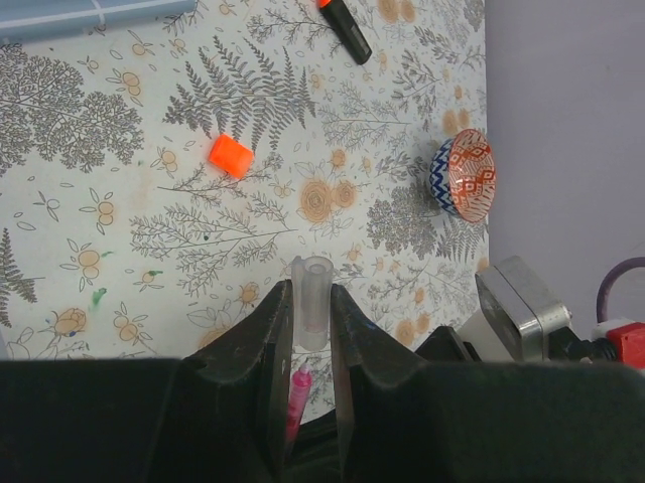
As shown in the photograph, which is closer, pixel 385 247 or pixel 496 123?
pixel 385 247

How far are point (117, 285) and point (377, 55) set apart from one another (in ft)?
1.22

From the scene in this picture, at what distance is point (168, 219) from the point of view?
305 millimetres

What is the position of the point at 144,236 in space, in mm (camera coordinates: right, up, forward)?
(-127, 6, 294)

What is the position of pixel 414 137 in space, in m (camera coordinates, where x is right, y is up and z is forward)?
(0.129, 0.139, 0.508)

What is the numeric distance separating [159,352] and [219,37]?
0.26m

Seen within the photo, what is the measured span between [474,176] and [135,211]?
0.44 metres

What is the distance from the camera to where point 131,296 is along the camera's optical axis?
28.9 centimetres

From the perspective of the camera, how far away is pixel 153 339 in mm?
300

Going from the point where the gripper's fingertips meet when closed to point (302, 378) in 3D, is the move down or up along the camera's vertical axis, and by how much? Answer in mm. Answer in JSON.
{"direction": "down", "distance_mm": 40}

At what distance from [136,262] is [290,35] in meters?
0.26

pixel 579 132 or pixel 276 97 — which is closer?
pixel 276 97

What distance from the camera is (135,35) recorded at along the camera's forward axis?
0.939ft

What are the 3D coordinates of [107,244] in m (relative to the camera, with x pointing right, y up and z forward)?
(-0.146, 0.001, 0.278)

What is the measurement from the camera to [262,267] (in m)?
0.36

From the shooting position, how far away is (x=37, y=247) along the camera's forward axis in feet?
0.82

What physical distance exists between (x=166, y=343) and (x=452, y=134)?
470mm

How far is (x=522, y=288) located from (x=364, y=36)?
13.67 inches

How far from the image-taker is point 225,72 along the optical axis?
33.3 centimetres

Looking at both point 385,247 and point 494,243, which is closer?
point 385,247

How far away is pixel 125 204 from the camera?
0.28 metres

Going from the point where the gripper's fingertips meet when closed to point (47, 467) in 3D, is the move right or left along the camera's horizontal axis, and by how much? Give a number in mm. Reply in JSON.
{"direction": "left", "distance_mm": 18}

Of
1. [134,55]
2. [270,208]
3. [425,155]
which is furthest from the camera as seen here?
[425,155]

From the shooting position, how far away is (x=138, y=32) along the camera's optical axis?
0.29m

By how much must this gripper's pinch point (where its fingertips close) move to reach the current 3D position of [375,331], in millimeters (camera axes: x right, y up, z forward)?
(16, -3, -53)

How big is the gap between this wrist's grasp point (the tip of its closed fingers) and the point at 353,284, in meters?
0.30

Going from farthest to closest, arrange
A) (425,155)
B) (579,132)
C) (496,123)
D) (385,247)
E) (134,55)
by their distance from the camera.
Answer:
(496,123)
(579,132)
(425,155)
(385,247)
(134,55)
